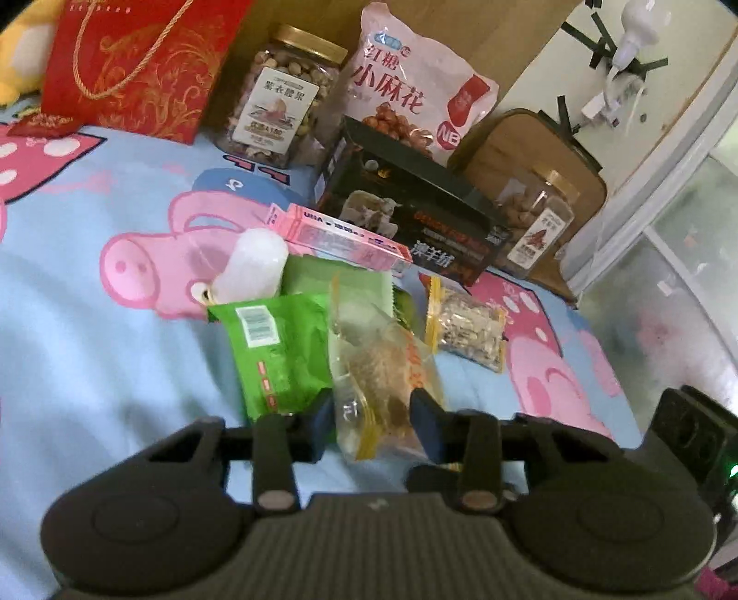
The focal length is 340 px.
- Say whether the blue pig-print sheet located at (116, 351) sits closer to the lens than the surface at (458, 219) does.
- Yes
- what depth is the green snack packet located at (277, 351) at
Use inches. Answer in a sentence.
- The estimated depth of the green snack packet located at (277, 351) from the camera is 6.1 inches.
- distance from camera to the surface at (413, 186)? Use inches. Answer in a sentence.
- The distance between the lens and the surface at (413, 186) is 11.1 inches.
